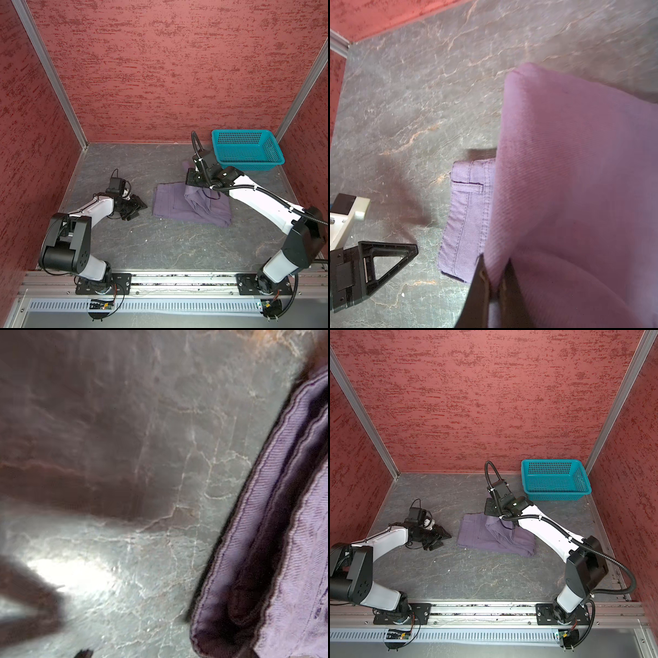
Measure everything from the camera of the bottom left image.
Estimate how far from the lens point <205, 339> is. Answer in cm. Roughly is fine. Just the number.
9
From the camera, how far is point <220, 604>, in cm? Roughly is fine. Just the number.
14
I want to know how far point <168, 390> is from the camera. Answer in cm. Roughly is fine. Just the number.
9
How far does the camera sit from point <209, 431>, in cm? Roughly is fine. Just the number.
11
